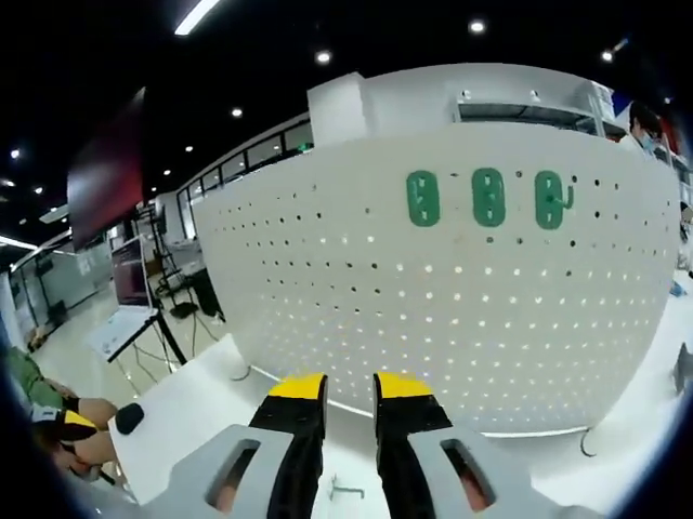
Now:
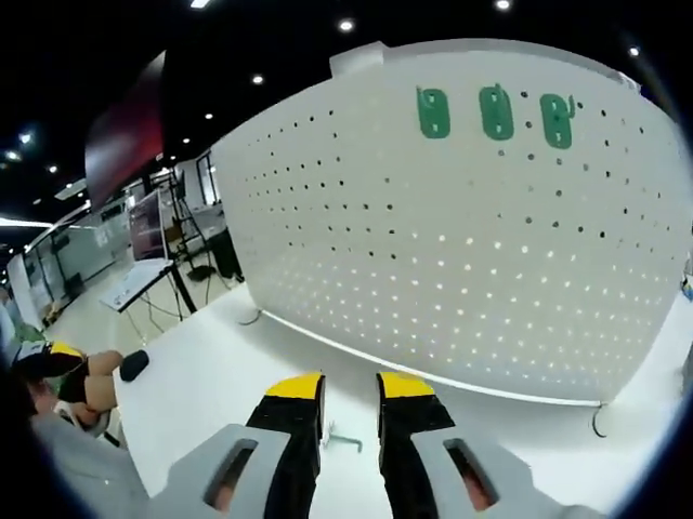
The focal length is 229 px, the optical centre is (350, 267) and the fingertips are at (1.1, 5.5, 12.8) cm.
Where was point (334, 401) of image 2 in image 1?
[334, 455]
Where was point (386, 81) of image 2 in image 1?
[373, 157]
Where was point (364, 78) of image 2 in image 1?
[350, 151]
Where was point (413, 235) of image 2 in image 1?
[399, 293]
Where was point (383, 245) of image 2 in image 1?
[369, 303]
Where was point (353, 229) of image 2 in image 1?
[338, 288]
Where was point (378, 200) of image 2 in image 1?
[363, 260]
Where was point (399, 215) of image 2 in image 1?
[384, 275]
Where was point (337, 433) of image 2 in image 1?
[339, 485]
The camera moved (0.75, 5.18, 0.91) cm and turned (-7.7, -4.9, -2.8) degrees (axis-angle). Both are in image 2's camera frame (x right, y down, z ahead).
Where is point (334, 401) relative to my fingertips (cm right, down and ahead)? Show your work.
In image 1: (334, 455)
Lens distortion: too large to triangulate
Estimated depth ≈ 26.9 cm
Right of the camera ≈ -2.2 cm
Down from the camera ≈ 18.1 cm
From the fingertips = (right, down, depth) - fingertips = (-2.2, 18.1, 26.9) - (1.1, 5.5, 12.8) = (-3.3, 12.6, 14.1) cm
Between the fingers? no
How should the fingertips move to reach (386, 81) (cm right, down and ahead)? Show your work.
In image 1: (373, 157)
Lens distortion: too large to triangulate
Estimated depth ≈ 15.0 cm
Right of the camera ≈ 3.1 cm
Down from the camera ≈ -16.3 cm
From the fingertips = (right, down, depth) - fingertips = (3.1, -16.3, 15.0) - (1.1, 5.5, 12.8) = (2.0, -21.8, 2.2) cm
Between the fingers? no
